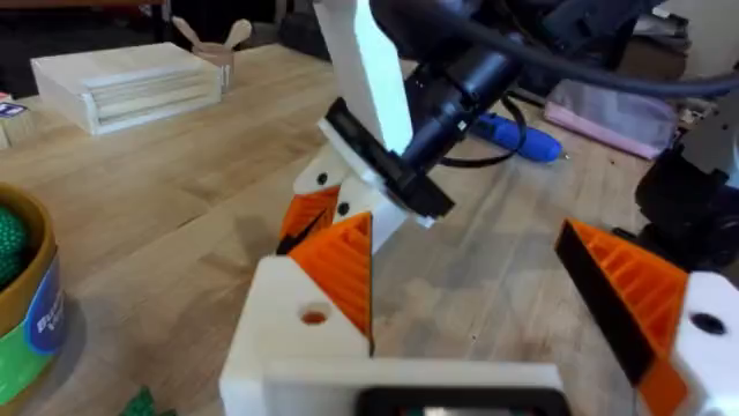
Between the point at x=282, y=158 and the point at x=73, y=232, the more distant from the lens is the point at x=282, y=158.
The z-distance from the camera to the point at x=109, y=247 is 36.7 cm.
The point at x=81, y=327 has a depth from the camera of 30.4 cm.
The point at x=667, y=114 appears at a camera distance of 77.5 cm.
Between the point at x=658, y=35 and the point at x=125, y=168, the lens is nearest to the point at x=125, y=168.
